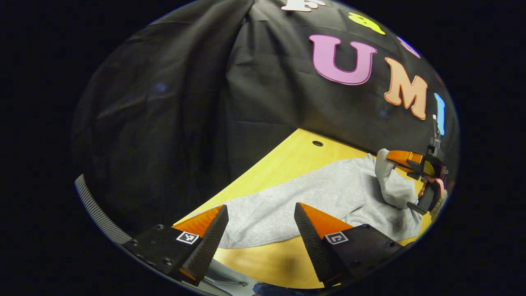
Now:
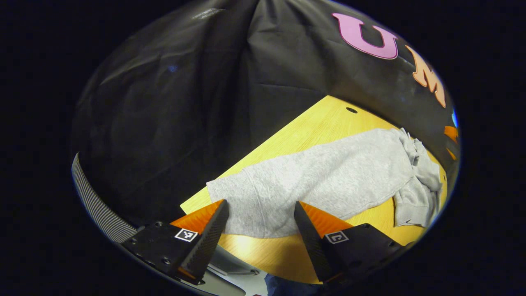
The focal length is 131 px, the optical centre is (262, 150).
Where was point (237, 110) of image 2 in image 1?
[216, 144]
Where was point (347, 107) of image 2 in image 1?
[313, 141]
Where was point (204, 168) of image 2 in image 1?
[187, 199]
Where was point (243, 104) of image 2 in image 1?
[221, 139]
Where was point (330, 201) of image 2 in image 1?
[274, 228]
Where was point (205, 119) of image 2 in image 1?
[188, 155]
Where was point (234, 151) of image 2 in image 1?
[214, 181]
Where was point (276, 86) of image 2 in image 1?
[250, 122]
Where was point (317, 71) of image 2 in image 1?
[288, 106]
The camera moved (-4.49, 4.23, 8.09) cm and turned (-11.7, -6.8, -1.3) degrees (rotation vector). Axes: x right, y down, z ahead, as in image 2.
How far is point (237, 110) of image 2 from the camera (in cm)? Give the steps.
In image 1: (216, 144)
Lens distortion: too large to triangulate
Depth by eye: about 60.0 cm
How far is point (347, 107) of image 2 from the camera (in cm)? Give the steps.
In image 1: (313, 141)
Lens distortion: too large to triangulate
Depth by eye: about 42.5 cm
